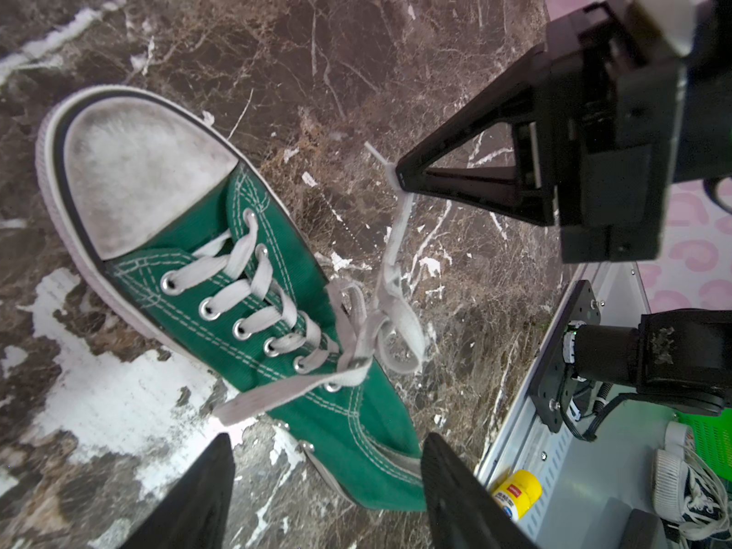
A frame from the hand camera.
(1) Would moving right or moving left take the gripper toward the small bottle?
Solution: right
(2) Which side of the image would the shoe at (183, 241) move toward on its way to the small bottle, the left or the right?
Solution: right
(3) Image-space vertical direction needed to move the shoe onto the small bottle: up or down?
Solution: down
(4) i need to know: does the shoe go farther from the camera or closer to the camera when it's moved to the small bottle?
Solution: farther
